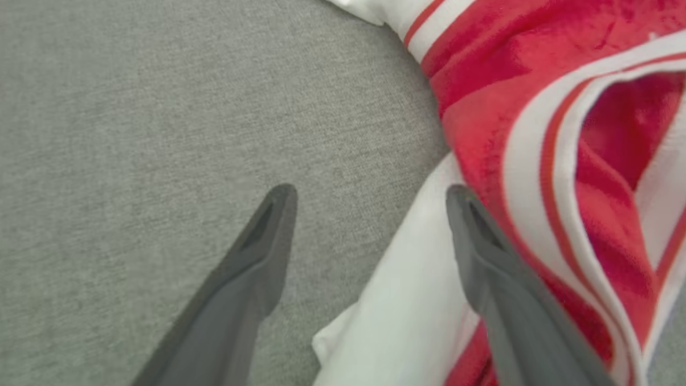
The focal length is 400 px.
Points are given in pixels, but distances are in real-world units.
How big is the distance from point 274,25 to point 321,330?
0.143 metres

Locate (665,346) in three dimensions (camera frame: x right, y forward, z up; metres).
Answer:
(0.109, 0.124, -0.053)

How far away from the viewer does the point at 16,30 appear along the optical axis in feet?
0.641

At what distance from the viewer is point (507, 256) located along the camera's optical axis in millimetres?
78

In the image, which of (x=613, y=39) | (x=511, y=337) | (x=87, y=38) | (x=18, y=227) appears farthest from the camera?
(x=87, y=38)

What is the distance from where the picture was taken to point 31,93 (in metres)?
0.174

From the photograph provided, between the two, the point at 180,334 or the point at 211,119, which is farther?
the point at 211,119

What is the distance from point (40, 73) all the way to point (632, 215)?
9.28 inches

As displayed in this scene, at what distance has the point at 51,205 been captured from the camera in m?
0.150

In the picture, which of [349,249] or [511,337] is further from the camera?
[349,249]

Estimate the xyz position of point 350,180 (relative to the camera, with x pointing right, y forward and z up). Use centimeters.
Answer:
(0.3, 15.3, 0.5)

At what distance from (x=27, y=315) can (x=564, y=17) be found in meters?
0.204

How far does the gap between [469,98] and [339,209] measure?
0.061 meters

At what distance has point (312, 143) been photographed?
0.161 meters

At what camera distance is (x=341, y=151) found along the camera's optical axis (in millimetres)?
159

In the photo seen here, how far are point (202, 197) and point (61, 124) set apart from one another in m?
0.070

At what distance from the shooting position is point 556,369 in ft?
0.193

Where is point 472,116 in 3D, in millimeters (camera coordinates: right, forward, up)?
(40, 117, 24)

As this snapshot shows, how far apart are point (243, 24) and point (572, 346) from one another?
0.190m

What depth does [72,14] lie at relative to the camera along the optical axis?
0.200m

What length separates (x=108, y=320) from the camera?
13.3 cm

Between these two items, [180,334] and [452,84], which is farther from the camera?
[452,84]

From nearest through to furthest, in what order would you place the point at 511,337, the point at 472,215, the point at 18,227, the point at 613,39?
1. the point at 511,337
2. the point at 472,215
3. the point at 613,39
4. the point at 18,227
